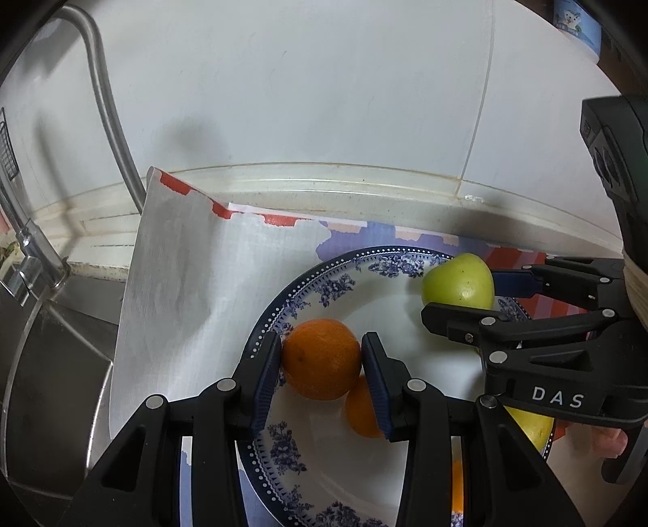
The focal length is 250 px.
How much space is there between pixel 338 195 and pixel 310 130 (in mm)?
58

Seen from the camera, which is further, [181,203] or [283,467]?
[181,203]

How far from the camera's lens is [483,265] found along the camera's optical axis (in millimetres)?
131

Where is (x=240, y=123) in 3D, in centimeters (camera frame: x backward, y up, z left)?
(-16.2, 12.0, 6.4)

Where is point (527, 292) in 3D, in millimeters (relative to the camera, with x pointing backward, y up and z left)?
(-122, -11, -136)

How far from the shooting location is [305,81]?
13.6cm

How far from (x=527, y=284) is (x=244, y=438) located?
6.85 inches

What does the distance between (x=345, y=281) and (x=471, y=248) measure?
0.127 meters

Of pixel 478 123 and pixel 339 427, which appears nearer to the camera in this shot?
pixel 339 427

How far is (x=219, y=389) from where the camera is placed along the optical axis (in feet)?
0.235

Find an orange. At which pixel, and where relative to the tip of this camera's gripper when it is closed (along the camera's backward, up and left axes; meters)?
[320,359], offset (0.026, -0.002, 0.000)

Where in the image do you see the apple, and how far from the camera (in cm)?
(457,282), 12.8 cm

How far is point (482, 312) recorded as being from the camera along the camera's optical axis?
10.1 centimetres

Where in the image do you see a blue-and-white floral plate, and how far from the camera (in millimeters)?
(300, 284), 166 millimeters

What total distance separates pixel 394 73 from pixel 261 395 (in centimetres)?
19.9

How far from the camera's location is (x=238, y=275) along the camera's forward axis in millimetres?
177

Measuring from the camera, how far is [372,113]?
0.151 m

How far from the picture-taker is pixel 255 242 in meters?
0.182

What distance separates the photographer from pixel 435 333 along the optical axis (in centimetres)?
13.1

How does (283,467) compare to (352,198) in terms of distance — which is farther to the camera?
(352,198)
